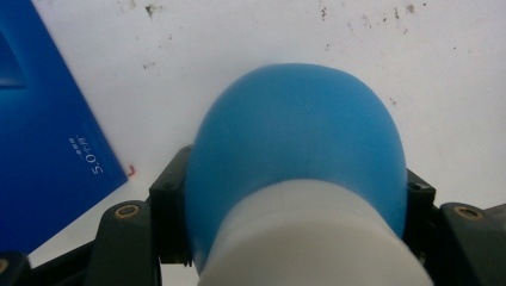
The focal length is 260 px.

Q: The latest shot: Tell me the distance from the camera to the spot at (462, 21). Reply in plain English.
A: Around 0.191 m.
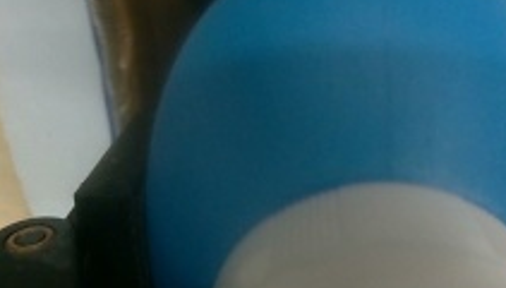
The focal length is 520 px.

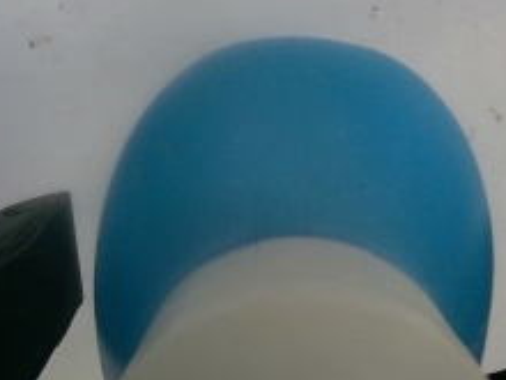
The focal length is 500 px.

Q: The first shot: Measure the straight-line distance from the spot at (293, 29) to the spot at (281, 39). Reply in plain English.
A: It comes to 0.011 m.
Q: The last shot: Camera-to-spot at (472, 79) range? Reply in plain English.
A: I'd say 0.213 m.
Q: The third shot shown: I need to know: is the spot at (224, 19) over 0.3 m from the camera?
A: no
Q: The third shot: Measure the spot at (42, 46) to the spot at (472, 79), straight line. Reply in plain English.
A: 0.186 m or so.
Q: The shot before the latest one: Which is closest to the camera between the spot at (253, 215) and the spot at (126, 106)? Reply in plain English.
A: The spot at (253, 215) is closer.
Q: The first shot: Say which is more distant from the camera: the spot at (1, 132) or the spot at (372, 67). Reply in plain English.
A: The spot at (372, 67) is the farther one.
